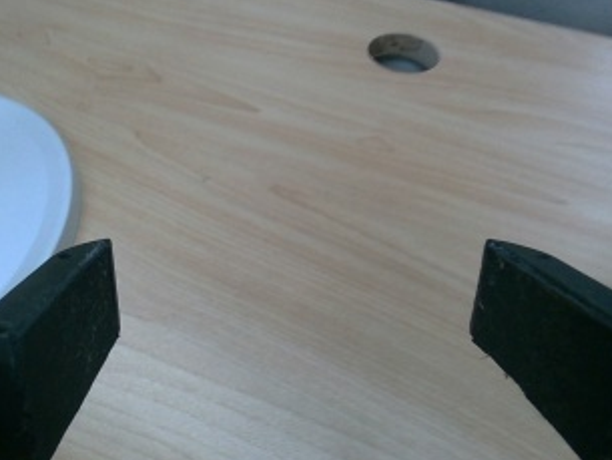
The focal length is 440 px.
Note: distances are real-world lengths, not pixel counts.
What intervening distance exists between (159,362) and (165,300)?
0.092ft

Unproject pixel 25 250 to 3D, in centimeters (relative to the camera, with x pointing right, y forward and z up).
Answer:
(-12.6, 18.2, -0.9)

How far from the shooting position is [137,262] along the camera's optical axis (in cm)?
19.7

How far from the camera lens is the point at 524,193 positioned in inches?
9.54

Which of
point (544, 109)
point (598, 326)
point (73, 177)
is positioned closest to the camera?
point (598, 326)

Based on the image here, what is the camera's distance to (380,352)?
182 mm

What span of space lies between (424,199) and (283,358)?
113 mm

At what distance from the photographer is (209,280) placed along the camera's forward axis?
194 mm

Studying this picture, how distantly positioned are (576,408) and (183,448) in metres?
0.13

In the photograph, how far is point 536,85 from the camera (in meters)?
0.30

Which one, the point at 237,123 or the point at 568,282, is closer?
the point at 568,282

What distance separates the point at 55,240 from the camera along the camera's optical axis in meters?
0.19

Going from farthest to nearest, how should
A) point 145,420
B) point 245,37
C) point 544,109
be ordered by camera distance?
point 245,37 → point 544,109 → point 145,420

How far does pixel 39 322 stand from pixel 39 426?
16 mm

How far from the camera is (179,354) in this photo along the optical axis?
0.17 m

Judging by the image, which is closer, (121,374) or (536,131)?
(121,374)

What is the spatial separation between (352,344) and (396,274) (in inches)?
1.63

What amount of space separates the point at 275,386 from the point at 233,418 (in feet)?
0.07

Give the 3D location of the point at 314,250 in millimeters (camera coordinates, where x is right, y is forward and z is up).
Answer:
(3, 209, -10)

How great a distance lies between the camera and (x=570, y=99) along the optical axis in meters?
0.29

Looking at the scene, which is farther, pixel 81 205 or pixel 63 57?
pixel 63 57

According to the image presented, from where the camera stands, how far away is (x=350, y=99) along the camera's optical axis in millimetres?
279

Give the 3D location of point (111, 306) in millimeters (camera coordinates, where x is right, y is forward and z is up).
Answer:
(-42, 89, -16)
